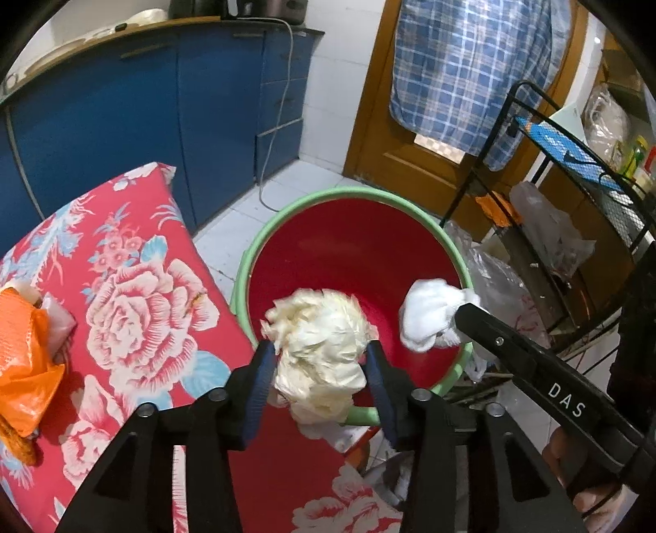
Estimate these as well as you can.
### Find the distance between the spot at (329, 383) and the camera. Use a full sentence.
The spot at (329, 383) appears at a camera distance of 10.0 centimetres.

### Checking: how far is the spot at (429, 244) from my camera right now? Use a full sentence.
Relative to the camera, the spot at (429, 244) sits at a depth of 28.7 centimetres.

### the camera and the spot at (369, 241) less than 20 centimetres apart? Write 1 for yes and 0 for no.
0

### How far is the spot at (414, 299) located from the spot at (369, 241)? Use a full sentence.
A string stretched from the spot at (414, 299) to the spot at (369, 241) would measure 19.6 centimetres.

### Compute the depth of the spot at (231, 459) in camera coordinates. Use a full sentence.
Looking through the camera, the spot at (231, 459) is about 11.3 centimetres away.

### What distance separates the spot at (258, 487) from the camera? Use a full sentence.
The estimated depth of the spot at (258, 487) from the camera is 10.6 centimetres.

### How long would a straight line from the spot at (231, 459) to the spot at (429, 244) be? Use a full sentence.
The straight-line distance between the spot at (231, 459) and the spot at (429, 244) is 29.3 centimetres.

